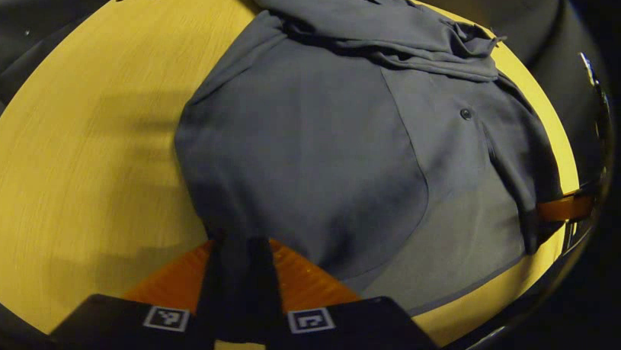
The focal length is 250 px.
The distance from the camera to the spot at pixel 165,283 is 8.4 cm.
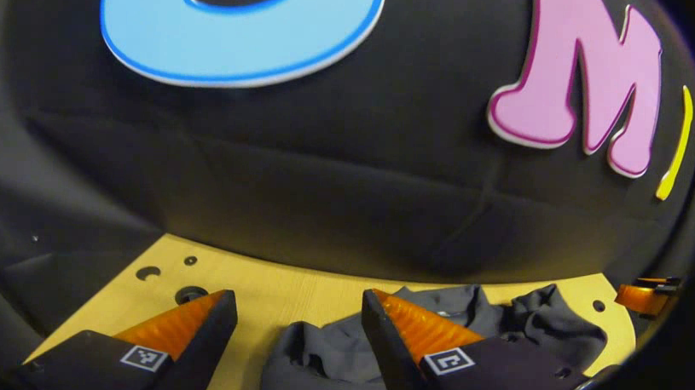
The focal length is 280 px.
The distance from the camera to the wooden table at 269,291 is 38.8 cm.
